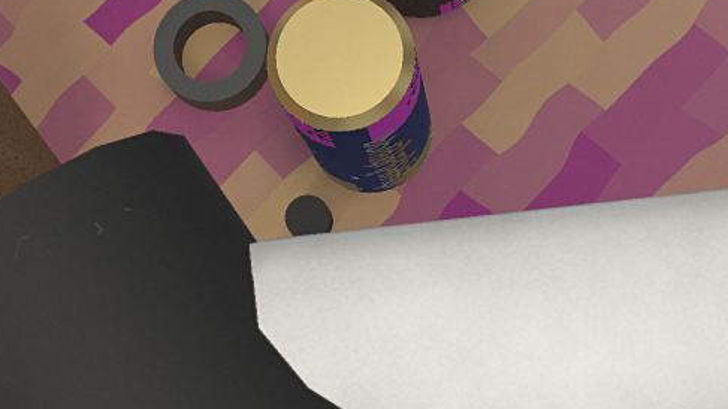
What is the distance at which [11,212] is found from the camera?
0.312m

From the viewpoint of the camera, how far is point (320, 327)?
320mm

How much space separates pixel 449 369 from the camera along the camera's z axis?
32.2 centimetres

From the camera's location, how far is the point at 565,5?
0.684 meters
